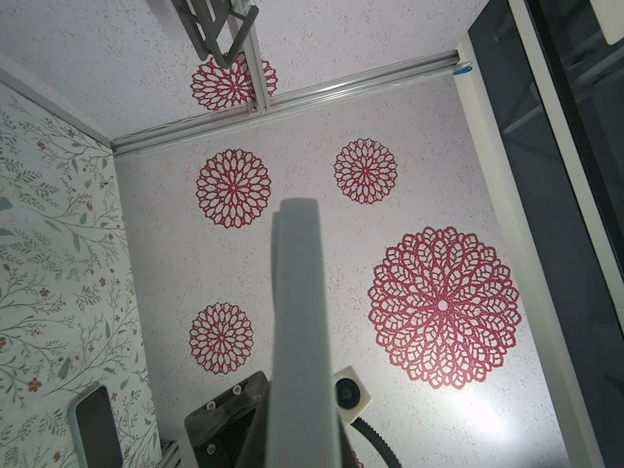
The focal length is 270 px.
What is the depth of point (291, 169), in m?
0.746
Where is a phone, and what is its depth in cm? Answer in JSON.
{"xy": [93, 425], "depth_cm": 45.6}
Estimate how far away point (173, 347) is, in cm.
71.5
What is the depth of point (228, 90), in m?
0.671
